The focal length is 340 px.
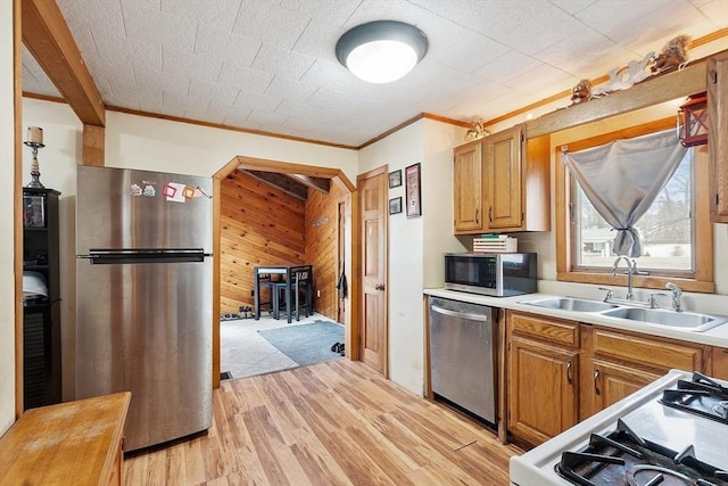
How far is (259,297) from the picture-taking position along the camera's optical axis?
6.45m

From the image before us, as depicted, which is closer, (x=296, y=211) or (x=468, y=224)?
(x=468, y=224)

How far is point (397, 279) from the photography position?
3.29 meters

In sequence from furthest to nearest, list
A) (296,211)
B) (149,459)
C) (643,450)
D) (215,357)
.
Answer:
1. (296,211)
2. (215,357)
3. (149,459)
4. (643,450)

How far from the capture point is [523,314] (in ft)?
7.14

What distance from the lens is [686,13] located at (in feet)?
5.41

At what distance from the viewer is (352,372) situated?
3.55 meters

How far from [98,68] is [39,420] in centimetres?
206

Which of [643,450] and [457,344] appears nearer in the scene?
[643,450]

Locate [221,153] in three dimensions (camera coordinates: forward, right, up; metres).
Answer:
(3.19, -1.33, 0.84)

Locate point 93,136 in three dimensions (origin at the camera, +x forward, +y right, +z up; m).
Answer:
(2.64, -2.07, 0.82)

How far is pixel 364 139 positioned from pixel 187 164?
1736 mm

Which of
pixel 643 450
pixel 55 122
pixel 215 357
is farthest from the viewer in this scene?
pixel 215 357

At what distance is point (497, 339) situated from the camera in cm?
233

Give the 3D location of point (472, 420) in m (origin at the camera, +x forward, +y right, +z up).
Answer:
(2.55, 0.81, -1.32)

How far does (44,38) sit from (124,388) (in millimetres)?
1889

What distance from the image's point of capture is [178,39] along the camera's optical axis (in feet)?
6.16

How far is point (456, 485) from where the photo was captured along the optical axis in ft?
6.14

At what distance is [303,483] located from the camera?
1.91m

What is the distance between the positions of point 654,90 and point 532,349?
1.58 m

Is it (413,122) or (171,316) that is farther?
(413,122)

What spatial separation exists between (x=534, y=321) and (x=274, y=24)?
87.4 inches

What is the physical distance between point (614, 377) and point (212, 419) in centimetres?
259
